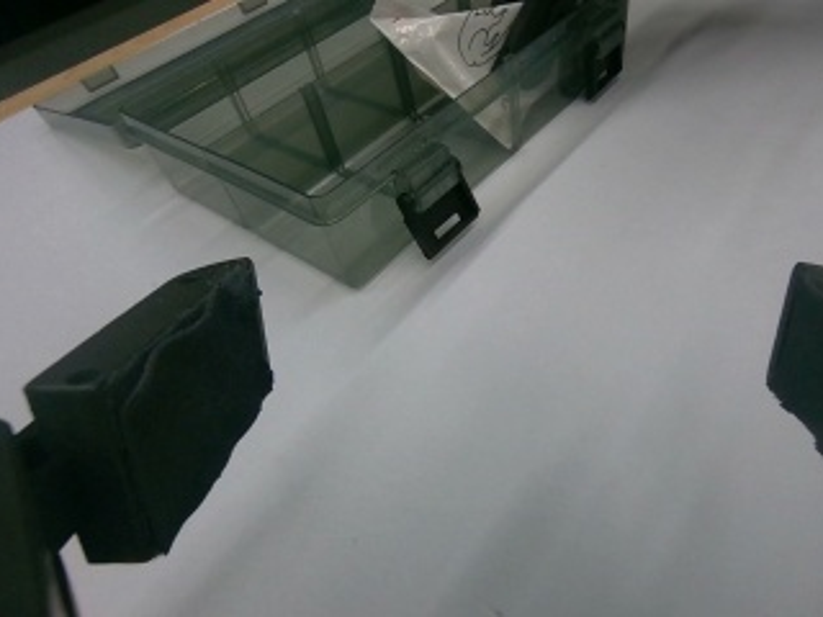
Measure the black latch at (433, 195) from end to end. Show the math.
Physical size: about 3.0 cm
Edge pixels: (411, 159), (456, 234)
Apparent size = sqrt((456 - 411)^2 + (234 - 159)^2) = 87 px
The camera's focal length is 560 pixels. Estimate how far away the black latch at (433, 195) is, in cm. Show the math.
Distance = focal length * physical size / apparent size = 560 * 3.0 / 87 = 19.3 cm
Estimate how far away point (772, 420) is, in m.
0.142
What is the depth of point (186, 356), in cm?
7.3
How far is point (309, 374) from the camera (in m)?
0.174
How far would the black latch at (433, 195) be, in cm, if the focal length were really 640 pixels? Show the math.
Distance = focal length * physical size / apparent size = 640 * 3.0 / 87 = 22.1 cm
